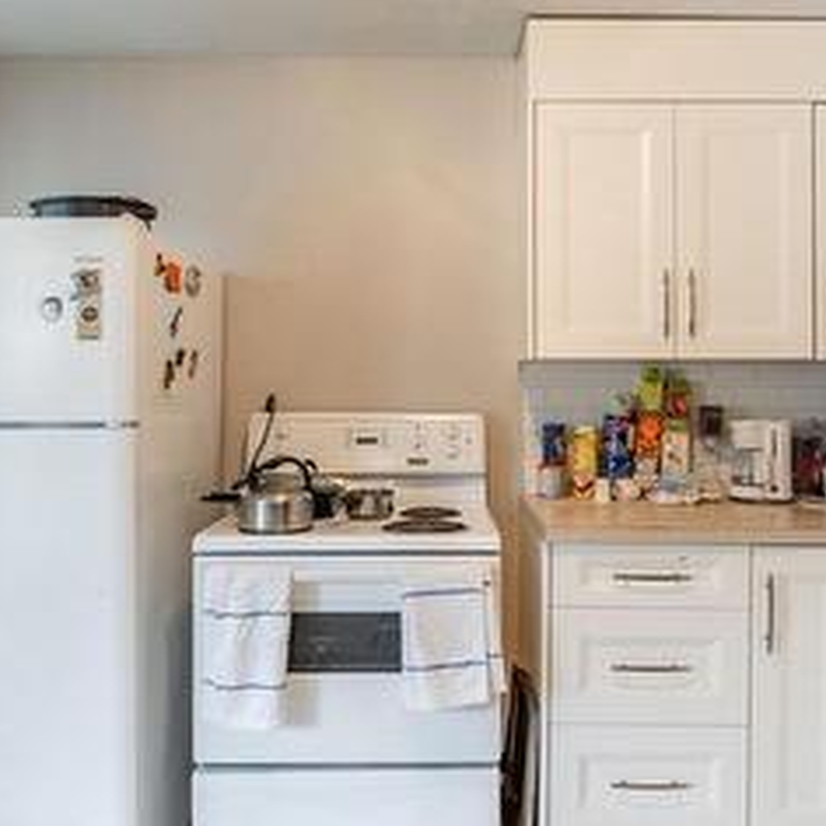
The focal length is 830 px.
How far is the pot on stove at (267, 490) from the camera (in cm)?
208.2
